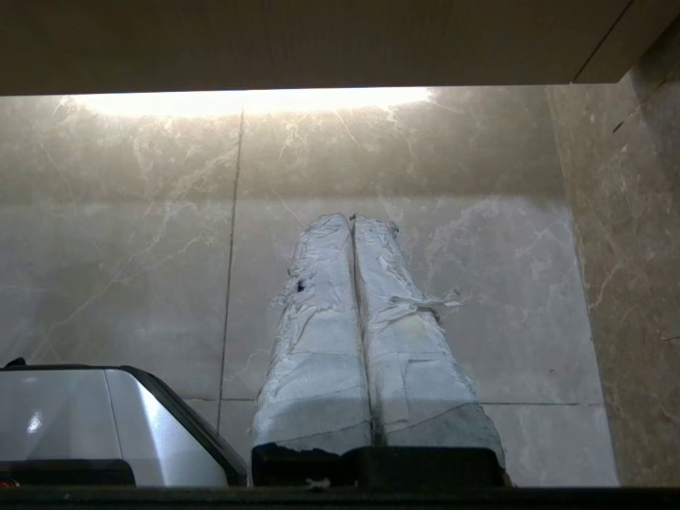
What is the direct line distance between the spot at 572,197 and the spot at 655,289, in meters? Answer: 0.225
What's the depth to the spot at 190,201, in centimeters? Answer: 74.6
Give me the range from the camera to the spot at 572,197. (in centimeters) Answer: 74.4
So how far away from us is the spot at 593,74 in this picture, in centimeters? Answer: 58.4
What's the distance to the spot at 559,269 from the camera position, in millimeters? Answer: 716
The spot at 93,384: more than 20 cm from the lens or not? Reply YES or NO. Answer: YES
